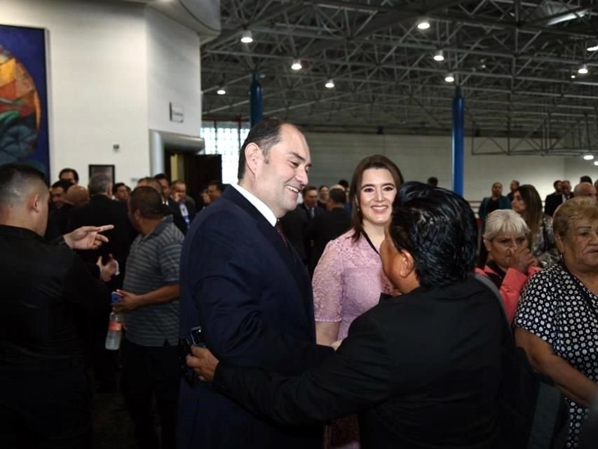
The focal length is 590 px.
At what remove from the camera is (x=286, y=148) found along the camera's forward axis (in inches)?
79.0

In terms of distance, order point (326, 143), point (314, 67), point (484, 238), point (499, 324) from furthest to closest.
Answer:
point (326, 143)
point (314, 67)
point (484, 238)
point (499, 324)

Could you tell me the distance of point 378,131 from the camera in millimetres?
31404

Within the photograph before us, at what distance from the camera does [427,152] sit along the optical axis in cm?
3252

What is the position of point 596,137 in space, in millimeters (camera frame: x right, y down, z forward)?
(16878, -4916, 33395)

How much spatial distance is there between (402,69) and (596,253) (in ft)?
66.9

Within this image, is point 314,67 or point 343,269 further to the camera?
point 314,67

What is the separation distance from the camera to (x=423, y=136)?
107 feet

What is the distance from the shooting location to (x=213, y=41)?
16243 millimetres

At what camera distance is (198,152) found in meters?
11.3

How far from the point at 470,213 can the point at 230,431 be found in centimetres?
99

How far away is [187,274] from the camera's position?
1892 millimetres

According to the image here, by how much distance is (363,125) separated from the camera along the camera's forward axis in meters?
31.5

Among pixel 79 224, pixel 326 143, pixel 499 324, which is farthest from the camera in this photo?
pixel 326 143

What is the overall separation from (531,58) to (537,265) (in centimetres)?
1468

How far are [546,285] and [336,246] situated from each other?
958 mm

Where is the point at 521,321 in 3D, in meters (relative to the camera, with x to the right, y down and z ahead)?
(0.91, 0.40, 2.41)

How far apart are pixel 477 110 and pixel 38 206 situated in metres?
28.3

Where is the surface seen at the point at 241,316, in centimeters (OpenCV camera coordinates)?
(-16, 26, 167)

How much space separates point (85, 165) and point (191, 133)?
2669mm

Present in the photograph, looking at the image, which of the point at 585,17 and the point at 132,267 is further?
the point at 585,17

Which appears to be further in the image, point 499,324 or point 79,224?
point 79,224

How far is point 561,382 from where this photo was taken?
2.32 metres
